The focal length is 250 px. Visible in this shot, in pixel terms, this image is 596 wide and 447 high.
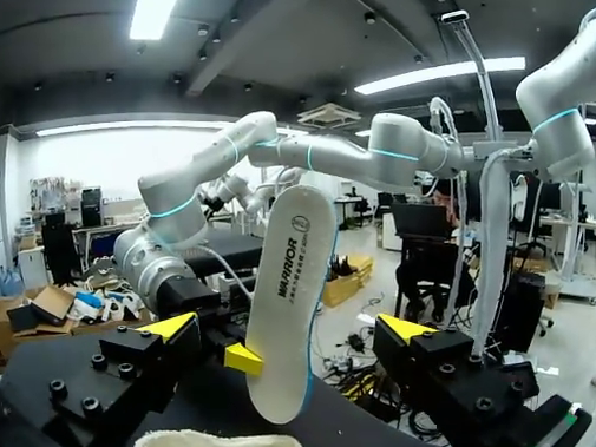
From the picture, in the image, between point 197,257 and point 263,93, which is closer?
point 197,257

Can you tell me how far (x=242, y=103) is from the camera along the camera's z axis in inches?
175.37

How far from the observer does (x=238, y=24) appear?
208.5cm

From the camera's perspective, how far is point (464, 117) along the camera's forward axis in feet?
13.753

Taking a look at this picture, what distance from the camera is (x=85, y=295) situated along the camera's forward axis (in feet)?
3.261

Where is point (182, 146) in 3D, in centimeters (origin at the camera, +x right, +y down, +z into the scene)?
(-220.4, -149.0, 427.3)

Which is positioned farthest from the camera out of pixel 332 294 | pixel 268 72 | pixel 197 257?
pixel 268 72

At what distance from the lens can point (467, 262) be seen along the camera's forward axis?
43.61 inches

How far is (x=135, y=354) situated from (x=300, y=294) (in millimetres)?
143

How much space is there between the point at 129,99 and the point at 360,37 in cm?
384.6

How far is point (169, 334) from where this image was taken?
0.262ft

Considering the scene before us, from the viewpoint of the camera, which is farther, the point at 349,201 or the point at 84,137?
the point at 349,201

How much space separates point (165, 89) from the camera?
3.526 metres

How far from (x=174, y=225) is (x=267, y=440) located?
1.245ft

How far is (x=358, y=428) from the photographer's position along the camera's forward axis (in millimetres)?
250

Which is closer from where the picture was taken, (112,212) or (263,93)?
(112,212)

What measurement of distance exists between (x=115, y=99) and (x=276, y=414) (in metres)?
4.731

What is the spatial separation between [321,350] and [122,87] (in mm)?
4727

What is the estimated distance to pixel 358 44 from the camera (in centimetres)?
302.3

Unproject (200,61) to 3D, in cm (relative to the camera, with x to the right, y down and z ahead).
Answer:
(-143.7, -244.7, 296.5)

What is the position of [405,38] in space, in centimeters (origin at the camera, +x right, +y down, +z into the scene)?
(157.6, -267.6, 261.5)

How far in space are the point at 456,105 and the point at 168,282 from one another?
5.829 m

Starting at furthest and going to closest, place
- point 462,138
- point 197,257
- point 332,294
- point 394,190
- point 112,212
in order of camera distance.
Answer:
point 462,138 > point 112,212 > point 332,294 > point 197,257 > point 394,190
